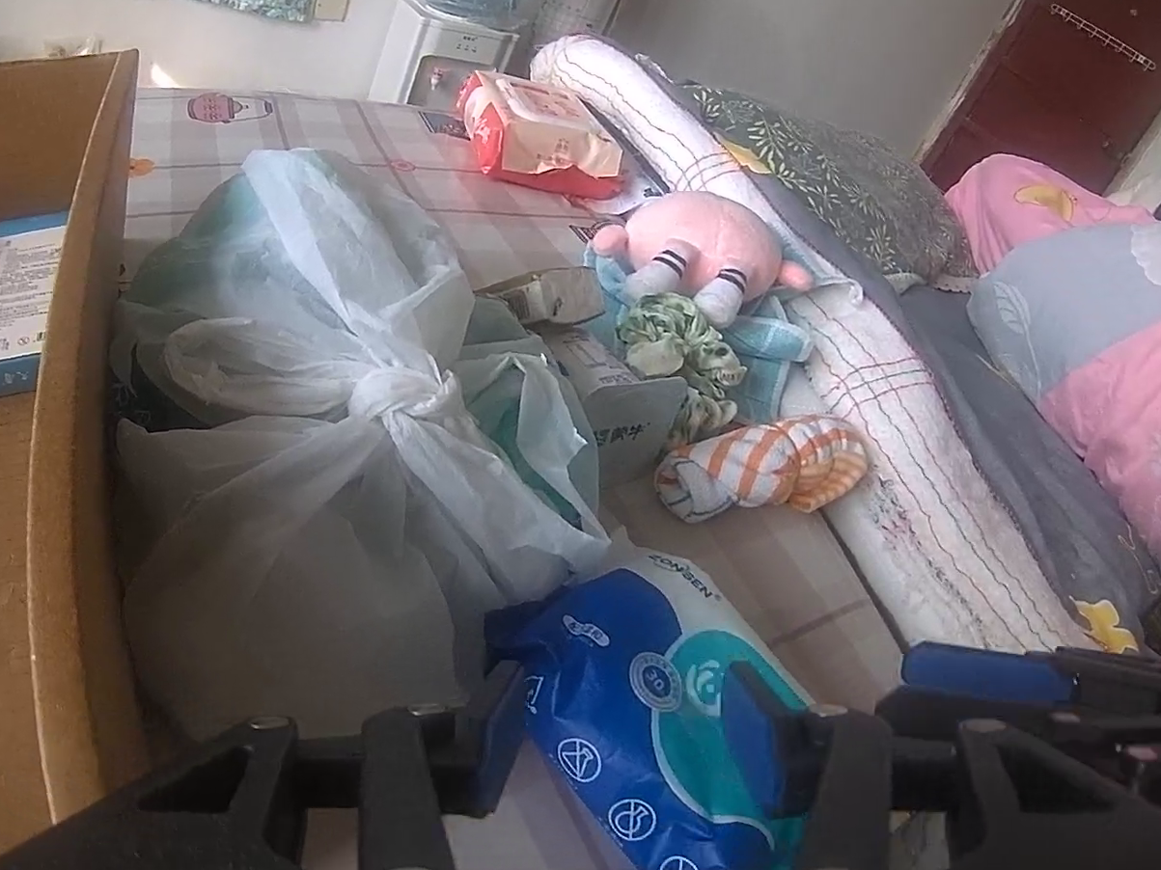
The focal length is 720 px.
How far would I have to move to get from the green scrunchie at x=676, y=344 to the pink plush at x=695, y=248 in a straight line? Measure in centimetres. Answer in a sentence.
The green scrunchie at x=676, y=344 and the pink plush at x=695, y=248 sit about 8.6 cm from each other.

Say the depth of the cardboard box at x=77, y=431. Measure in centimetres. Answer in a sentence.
The estimated depth of the cardboard box at x=77, y=431 from the camera is 12.7 cm.

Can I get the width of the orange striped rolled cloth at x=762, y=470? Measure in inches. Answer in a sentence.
The real width of the orange striped rolled cloth at x=762, y=470 is roughly 1.6 in.

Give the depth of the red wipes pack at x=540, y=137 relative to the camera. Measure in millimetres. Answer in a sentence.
The red wipes pack at x=540, y=137 lies at roughly 510 mm from the camera.

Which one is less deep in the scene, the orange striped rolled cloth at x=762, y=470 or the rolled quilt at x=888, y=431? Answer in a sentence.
For the orange striped rolled cloth at x=762, y=470 versus the rolled quilt at x=888, y=431, closer to the camera is the orange striped rolled cloth.

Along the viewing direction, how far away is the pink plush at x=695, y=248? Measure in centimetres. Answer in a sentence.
The distance from the camera to the pink plush at x=695, y=248 is 40.9 cm.

